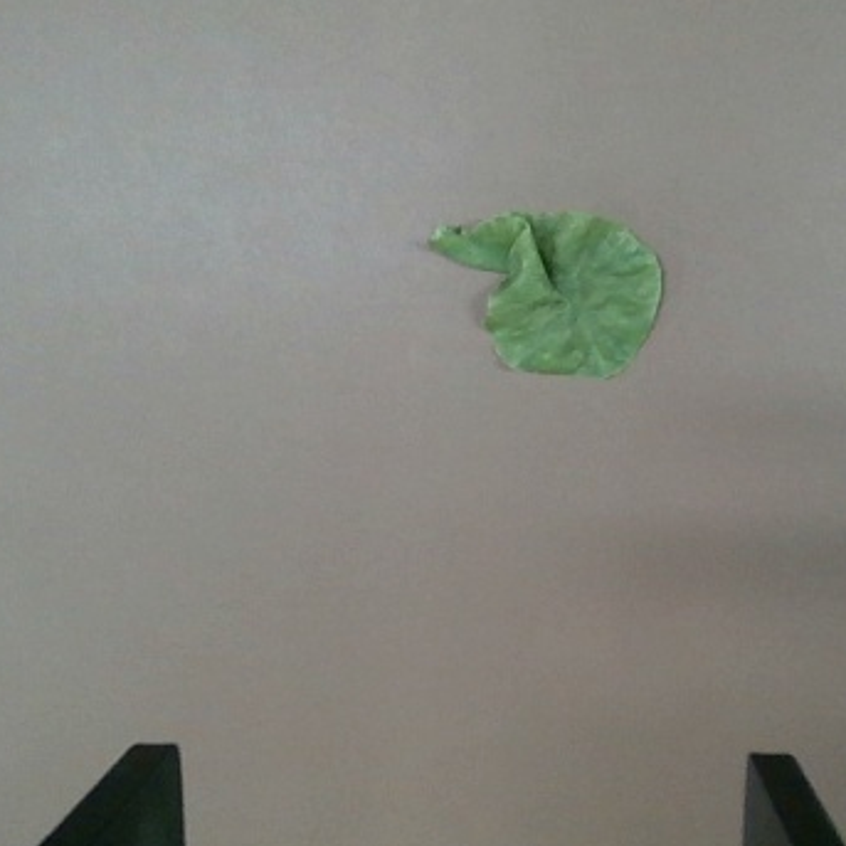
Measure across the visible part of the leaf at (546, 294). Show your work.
Physical size ≈ 9.9 cm
Edges: (546, 215), (546, 371)
Size in the image = 371 - 215 = 156 px
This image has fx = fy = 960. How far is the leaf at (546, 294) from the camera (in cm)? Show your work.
Depth = focal length · physical size / size in the image = 960 · 9.9 / 156 = 60.9 cm
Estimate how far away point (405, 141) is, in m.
0.60
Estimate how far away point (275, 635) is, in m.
0.65
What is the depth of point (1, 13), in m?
0.59
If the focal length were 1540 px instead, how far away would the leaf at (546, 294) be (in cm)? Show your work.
Depth = focal length · physical size / size in the image = 1540 · 9.9 / 156 = 97.7 cm
